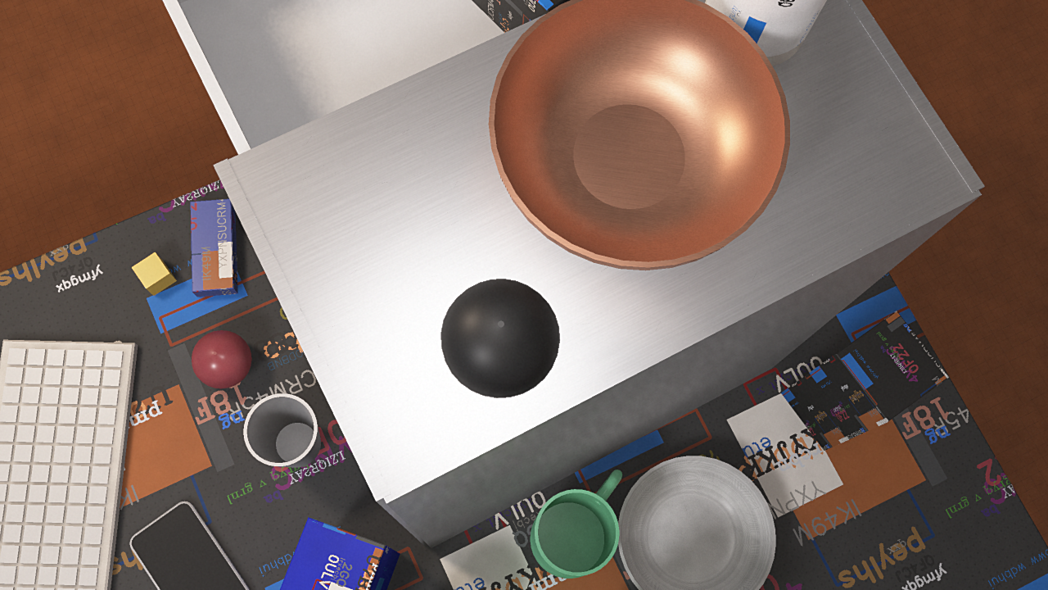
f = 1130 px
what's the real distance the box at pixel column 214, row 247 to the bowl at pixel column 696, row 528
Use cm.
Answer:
~55.8 centimeters
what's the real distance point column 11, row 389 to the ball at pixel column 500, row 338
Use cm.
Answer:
~73.4 centimeters
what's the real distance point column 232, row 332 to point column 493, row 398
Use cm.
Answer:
~55.9 centimeters
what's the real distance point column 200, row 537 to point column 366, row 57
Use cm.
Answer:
~53.9 centimeters
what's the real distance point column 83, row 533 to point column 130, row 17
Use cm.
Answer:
~120.7 centimeters
